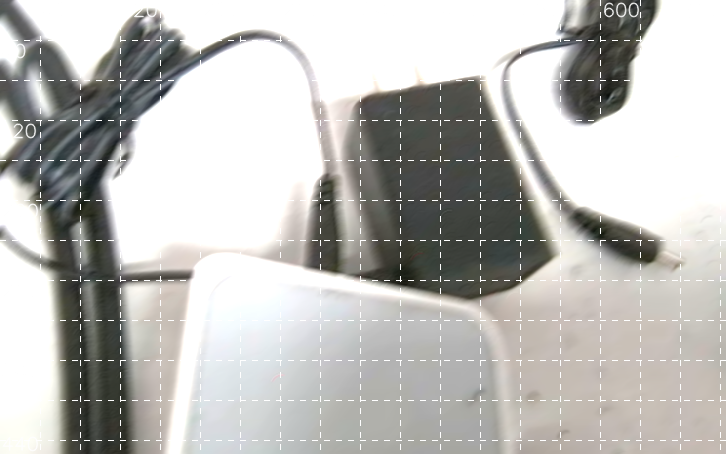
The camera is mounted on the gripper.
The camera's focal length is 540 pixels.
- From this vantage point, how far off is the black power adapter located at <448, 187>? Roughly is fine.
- 137 mm
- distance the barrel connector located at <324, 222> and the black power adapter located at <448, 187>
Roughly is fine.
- 31 mm
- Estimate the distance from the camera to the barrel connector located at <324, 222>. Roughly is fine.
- 134 mm
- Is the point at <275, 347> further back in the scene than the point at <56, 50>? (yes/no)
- no
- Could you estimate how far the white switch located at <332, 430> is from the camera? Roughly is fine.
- 101 mm
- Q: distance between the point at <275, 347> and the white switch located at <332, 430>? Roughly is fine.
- 18 mm
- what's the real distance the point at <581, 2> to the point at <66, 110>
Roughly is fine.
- 194 mm
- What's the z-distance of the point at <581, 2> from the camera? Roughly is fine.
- 228 mm
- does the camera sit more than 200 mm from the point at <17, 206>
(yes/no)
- no
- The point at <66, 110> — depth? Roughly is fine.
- 125 mm
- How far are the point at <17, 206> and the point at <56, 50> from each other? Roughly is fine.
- 44 mm
